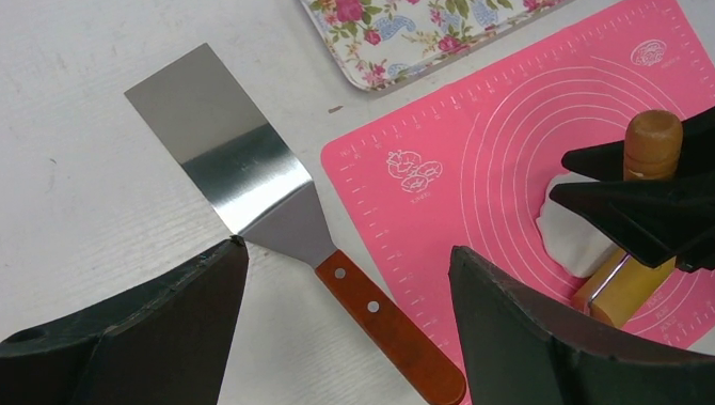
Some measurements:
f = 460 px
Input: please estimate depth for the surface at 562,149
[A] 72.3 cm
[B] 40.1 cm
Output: B
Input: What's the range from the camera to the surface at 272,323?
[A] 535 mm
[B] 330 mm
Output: B
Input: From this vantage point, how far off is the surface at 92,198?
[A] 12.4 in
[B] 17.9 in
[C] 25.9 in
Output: A
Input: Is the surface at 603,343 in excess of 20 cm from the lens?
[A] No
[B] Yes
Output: A
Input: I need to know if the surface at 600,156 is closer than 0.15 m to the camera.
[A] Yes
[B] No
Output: B
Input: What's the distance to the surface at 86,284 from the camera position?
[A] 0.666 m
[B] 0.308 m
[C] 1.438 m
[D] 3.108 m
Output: B
